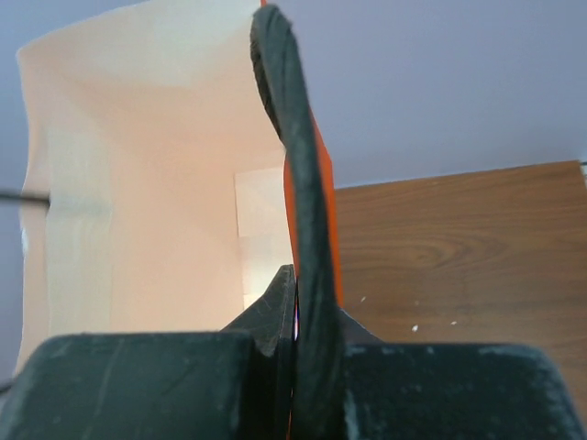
The estimated depth of point (459, 123) from the camera is 21.4in.
The vector from point (497, 29) to point (482, 418) has a length of 19.4in.
The distance between the camera and point (540, 177) comes out to 23.3in.
The camera is separated from point (362, 143) by 23.8in.
Taking depth into account, point (432, 147) and point (459, 123) are 2.5in apart.
From where the picture was taken, point (482, 418) is about 1.1in away.
